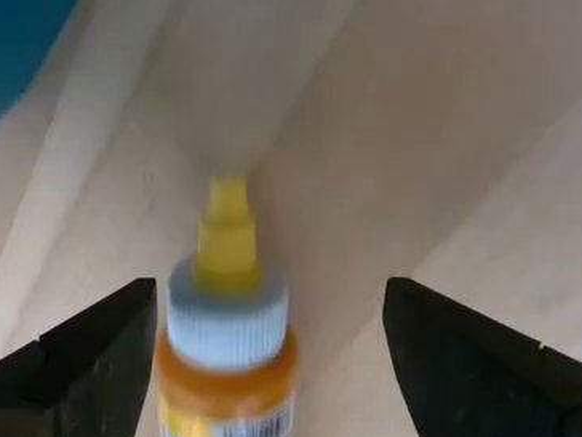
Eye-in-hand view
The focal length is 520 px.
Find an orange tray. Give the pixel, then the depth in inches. I can't tell, because I don't see any orange tray.
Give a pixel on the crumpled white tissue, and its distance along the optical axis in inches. I can't find the crumpled white tissue in this picture.
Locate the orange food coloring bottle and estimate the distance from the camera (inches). (x=223, y=386), 4.3 in
